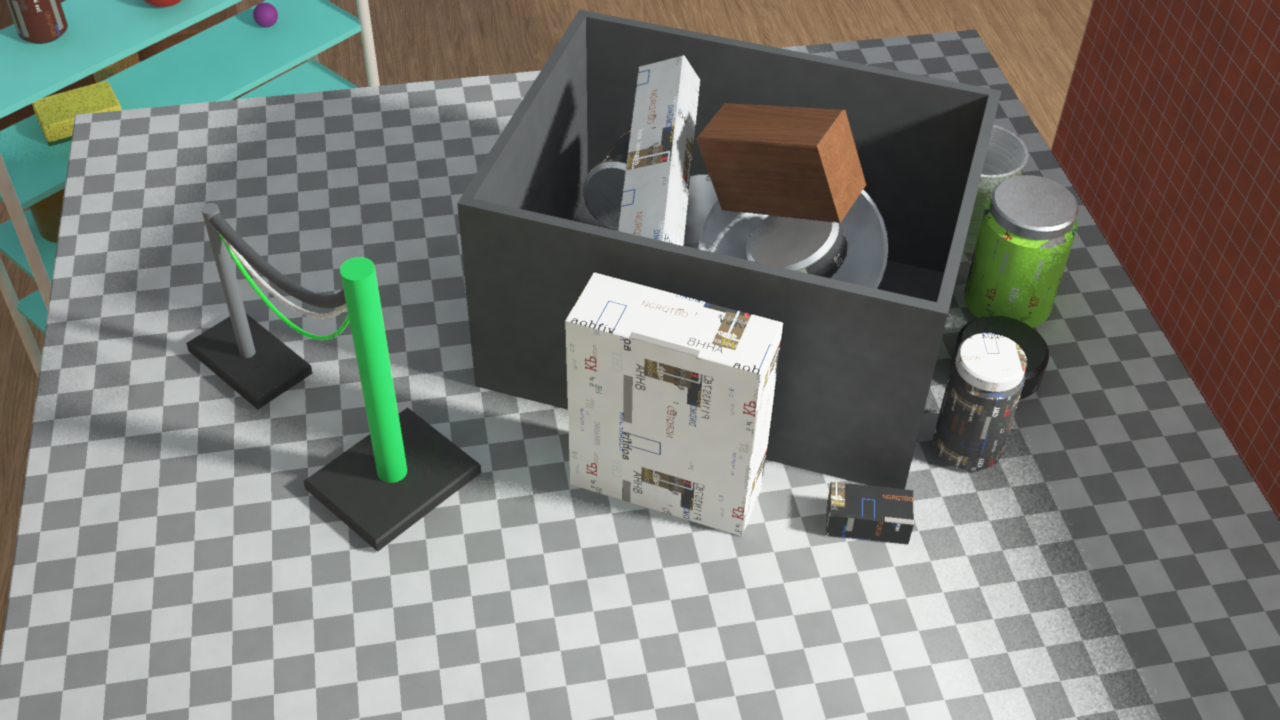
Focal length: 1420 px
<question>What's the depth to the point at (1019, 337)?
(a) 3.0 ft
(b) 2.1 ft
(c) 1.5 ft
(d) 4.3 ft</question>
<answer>(d) 4.3 ft</answer>
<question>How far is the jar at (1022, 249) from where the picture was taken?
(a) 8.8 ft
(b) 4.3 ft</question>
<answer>(b) 4.3 ft</answer>
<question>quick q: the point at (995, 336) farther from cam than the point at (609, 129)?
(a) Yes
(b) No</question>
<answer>(b) No</answer>
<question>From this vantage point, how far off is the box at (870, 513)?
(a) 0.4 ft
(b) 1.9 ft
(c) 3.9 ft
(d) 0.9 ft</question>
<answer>(c) 3.9 ft</answer>
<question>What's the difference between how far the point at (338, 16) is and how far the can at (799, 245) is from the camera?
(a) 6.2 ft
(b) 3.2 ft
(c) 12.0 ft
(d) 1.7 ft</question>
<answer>(b) 3.2 ft</answer>
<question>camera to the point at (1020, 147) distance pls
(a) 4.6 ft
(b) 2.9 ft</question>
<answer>(a) 4.6 ft</answer>
